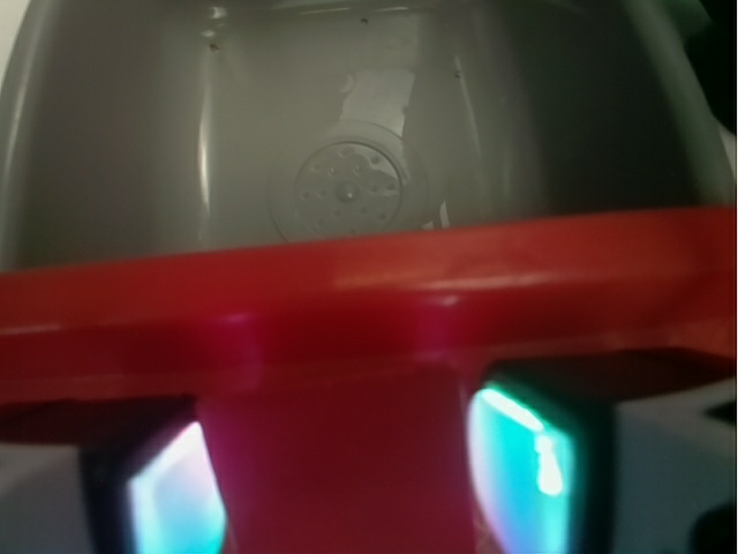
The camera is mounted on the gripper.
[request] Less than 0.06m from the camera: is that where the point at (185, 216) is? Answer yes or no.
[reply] no
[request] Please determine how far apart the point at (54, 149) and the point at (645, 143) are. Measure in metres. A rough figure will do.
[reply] around 0.15m
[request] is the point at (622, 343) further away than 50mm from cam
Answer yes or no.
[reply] yes
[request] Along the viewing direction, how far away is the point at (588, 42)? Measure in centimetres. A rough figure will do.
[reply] around 10cm
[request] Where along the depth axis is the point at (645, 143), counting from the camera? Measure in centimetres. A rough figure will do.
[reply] around 9cm
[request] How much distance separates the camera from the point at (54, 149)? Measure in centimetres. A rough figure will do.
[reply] around 9cm
